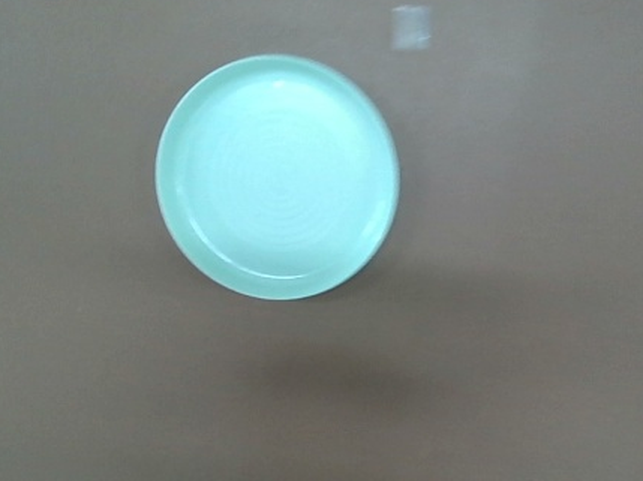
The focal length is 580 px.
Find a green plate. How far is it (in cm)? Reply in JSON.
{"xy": [278, 173], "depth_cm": 45.6}
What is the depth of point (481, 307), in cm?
48.2
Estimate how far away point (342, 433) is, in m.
0.512
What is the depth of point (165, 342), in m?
0.495
